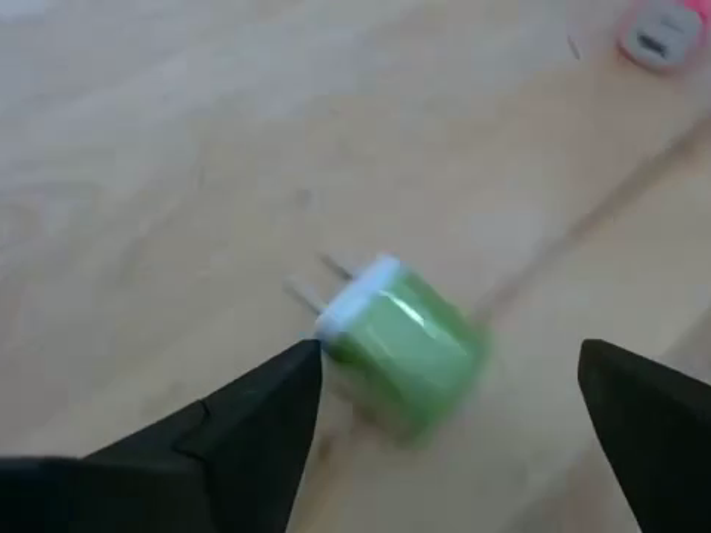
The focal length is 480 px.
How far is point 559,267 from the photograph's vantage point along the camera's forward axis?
0.455 feet

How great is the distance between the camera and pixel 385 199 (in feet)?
0.491

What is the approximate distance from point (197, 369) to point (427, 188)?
0.085m

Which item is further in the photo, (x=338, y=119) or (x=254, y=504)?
(x=338, y=119)

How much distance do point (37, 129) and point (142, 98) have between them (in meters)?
0.033

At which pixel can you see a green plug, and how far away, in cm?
(403,344), 10.7 cm

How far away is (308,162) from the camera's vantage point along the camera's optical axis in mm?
156

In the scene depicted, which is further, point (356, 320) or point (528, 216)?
point (528, 216)

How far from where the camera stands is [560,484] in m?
0.114

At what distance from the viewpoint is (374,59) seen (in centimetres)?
17.5

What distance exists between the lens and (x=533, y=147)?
0.157 metres

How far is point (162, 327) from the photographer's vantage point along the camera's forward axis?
0.134 metres

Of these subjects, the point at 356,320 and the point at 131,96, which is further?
the point at 131,96

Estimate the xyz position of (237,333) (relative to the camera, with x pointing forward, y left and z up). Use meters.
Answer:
(0.132, 0.031, -0.018)

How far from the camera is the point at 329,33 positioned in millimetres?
180

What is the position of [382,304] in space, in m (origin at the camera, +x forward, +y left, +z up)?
(0.109, -0.006, -0.009)

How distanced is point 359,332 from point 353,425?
2.9 centimetres

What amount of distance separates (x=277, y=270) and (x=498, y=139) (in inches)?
3.35
